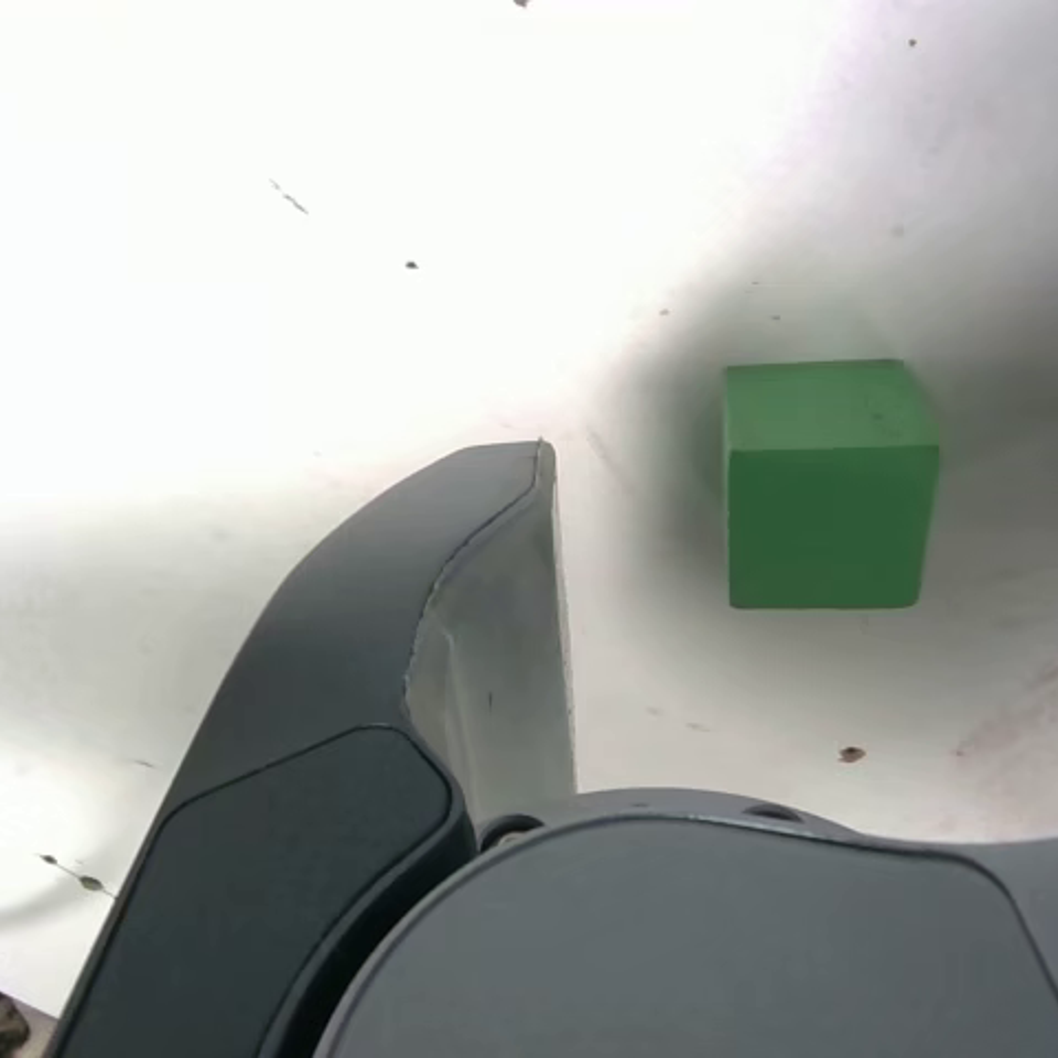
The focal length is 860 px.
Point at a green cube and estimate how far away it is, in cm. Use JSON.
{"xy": [829, 481], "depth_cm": 16.8}
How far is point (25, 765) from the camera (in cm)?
33.5
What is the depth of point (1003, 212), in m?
0.172
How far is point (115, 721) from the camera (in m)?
0.310
